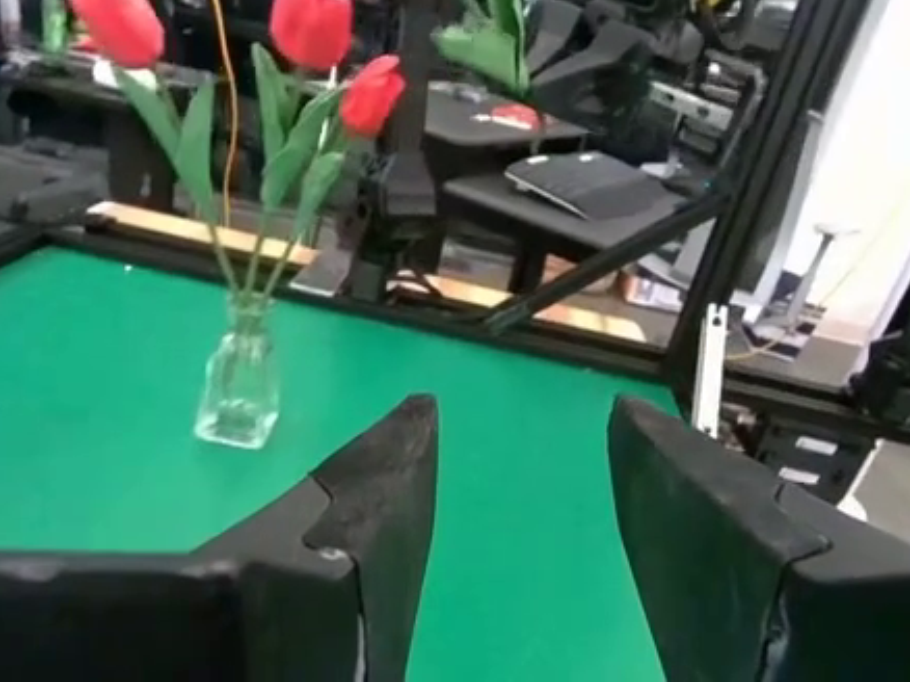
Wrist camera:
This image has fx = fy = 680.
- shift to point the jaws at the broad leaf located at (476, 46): Left 0.1 inches, up 2.7 inches.
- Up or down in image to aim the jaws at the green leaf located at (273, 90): Up.
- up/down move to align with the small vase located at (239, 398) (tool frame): Down 6.9 inches.
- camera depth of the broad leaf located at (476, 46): 15.9 inches.
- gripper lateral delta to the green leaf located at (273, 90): Left 4.5 inches.
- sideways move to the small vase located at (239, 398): Left 7.0 inches.
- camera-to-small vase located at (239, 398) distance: 19.9 inches.
